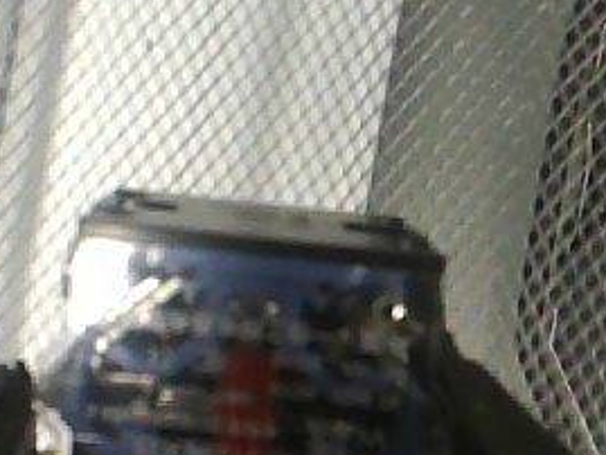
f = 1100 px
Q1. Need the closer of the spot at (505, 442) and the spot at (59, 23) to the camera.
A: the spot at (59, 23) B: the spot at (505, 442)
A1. B

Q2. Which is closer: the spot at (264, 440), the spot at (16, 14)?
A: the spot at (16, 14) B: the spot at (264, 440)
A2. B

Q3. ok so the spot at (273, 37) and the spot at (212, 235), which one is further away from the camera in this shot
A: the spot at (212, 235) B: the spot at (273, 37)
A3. B

